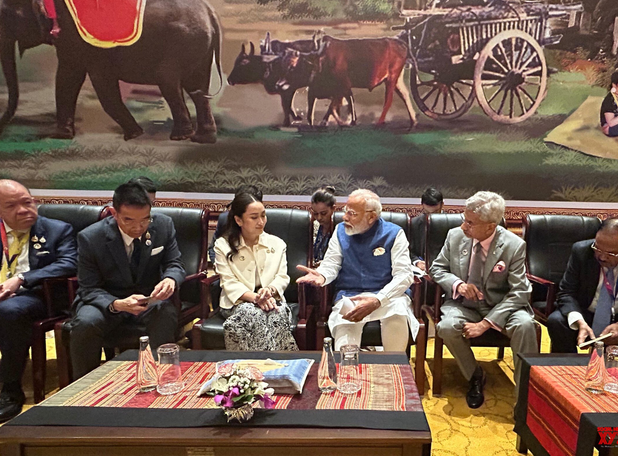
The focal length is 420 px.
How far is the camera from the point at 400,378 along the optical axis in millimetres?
1754

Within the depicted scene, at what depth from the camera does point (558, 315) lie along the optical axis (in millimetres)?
2463

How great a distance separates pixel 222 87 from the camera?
4244 mm

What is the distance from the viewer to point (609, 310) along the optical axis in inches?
94.5

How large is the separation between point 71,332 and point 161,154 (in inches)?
93.1

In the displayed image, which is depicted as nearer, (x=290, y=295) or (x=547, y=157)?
(x=290, y=295)

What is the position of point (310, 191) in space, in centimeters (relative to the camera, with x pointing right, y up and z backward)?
(2, 37, -433)

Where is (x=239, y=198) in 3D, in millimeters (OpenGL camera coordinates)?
(-433, 184, -2699)

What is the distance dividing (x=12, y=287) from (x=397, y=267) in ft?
7.62

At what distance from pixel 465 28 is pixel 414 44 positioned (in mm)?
503

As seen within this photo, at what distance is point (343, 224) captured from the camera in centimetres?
290

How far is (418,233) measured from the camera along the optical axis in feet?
11.0

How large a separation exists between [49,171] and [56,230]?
78.4 inches

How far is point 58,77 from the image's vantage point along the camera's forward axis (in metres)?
4.32

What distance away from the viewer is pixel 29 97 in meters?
4.37

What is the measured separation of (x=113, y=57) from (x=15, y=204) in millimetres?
2194

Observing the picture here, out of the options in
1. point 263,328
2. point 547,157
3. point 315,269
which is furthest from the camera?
point 547,157

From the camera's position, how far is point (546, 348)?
333cm

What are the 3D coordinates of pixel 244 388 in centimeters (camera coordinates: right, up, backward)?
(-22, -54, -143)

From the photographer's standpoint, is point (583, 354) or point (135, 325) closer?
point (583, 354)

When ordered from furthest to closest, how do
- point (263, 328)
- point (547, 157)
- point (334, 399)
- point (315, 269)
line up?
point (547, 157) > point (315, 269) > point (263, 328) > point (334, 399)

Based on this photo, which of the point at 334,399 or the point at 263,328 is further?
the point at 263,328

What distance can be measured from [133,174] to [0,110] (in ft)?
4.77
